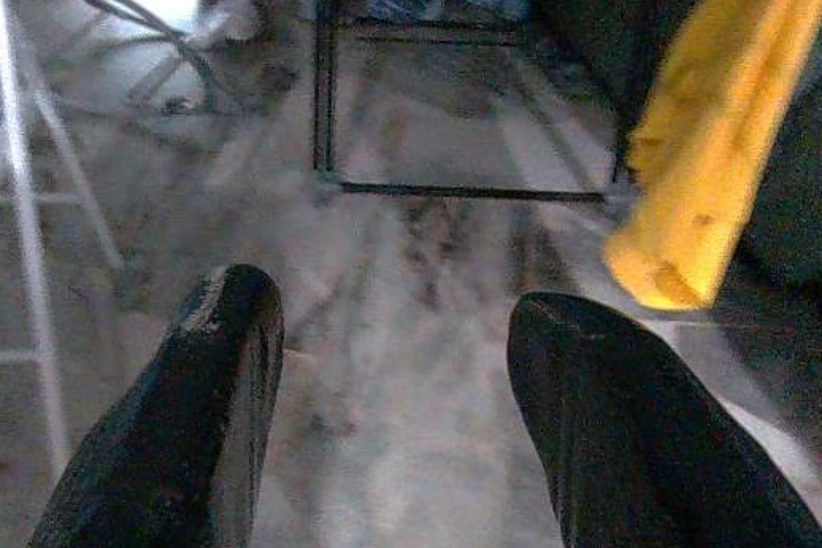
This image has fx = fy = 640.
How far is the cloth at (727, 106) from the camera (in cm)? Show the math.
Real size ~ 13.4 cm
Edges: (658, 76), (778, 128)
Size in pixels = sqrt((778 - 658)**2 + (128 - 76)**2) = 131 px
Depth = focal length * real size / size in pixels = 640 * 13.4 / 131 = 65.5 cm
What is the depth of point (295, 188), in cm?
117.1
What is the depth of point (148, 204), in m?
1.112
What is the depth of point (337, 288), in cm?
100.8
